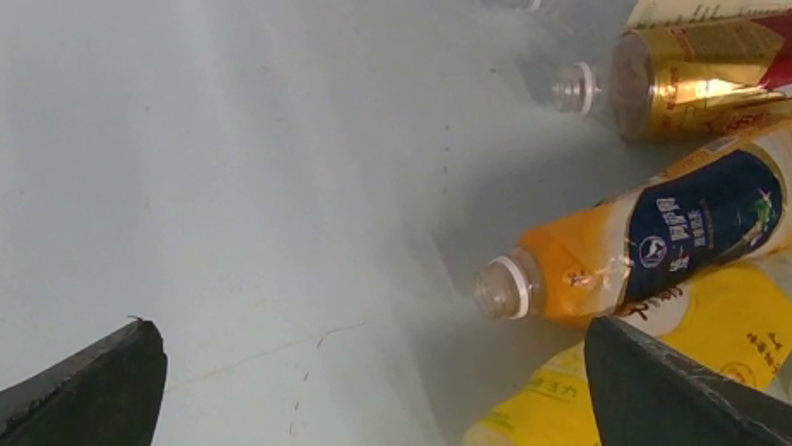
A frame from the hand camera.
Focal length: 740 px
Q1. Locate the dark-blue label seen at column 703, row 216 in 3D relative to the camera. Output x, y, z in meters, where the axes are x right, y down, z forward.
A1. (0.159, -0.014, 0.360)

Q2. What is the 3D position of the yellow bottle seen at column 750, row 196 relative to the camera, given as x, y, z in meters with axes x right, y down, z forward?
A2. (0.187, -0.024, 0.369)

